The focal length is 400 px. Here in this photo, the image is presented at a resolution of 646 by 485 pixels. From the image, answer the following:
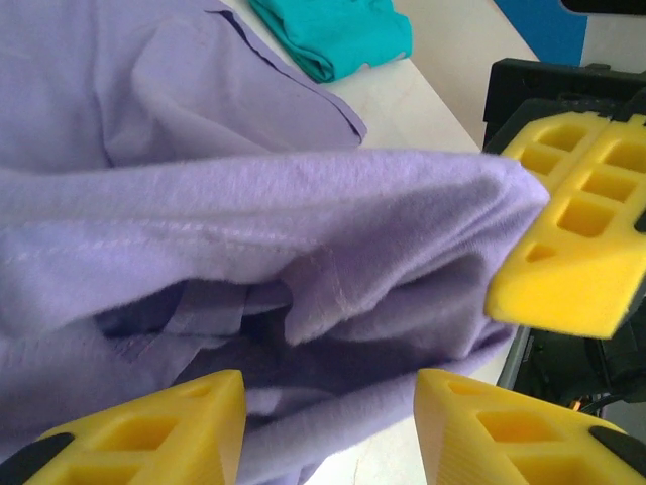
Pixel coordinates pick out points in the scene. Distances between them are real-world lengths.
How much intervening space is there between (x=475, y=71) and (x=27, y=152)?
614 mm

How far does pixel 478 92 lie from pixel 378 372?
0.632 meters

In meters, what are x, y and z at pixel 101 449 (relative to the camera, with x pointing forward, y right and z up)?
(0.061, -0.035, -0.032)

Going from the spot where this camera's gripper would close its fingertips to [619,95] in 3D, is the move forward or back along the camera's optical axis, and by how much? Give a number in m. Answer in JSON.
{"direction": "forward", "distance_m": 0.035}

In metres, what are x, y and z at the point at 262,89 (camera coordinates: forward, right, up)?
(0.398, -0.061, 0.153)

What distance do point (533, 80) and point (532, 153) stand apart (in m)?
0.047

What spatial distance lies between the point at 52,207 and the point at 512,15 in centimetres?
67.6

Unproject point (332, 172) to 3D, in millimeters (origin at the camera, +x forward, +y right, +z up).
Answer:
(84, 2, 15)

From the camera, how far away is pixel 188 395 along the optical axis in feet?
0.257

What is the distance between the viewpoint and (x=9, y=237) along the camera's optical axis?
7.5cm

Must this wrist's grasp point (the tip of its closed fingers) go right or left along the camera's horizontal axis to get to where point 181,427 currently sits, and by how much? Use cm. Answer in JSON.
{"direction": "left", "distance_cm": 2.6}

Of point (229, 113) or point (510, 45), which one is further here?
point (510, 45)

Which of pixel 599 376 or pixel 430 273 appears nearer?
pixel 430 273

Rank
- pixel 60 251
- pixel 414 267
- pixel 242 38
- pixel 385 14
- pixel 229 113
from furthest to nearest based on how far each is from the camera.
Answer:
pixel 385 14
pixel 242 38
pixel 229 113
pixel 414 267
pixel 60 251

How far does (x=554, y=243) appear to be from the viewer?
97 millimetres

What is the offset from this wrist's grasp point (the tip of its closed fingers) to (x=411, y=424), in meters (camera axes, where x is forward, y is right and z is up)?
(0.229, 0.070, -0.114)

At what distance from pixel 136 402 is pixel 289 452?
5.0cm

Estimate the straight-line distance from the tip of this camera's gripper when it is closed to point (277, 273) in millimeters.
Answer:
39

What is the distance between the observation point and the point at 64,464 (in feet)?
0.186

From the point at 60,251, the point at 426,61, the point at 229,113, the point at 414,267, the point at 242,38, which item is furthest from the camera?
the point at 426,61

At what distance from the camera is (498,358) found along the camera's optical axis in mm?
425

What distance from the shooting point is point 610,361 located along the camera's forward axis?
1.223 feet

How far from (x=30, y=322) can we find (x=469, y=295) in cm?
10.1

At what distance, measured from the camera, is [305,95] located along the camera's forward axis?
0.434 metres

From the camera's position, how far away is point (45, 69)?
278mm

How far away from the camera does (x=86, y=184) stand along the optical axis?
74 mm

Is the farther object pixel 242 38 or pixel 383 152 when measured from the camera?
pixel 242 38
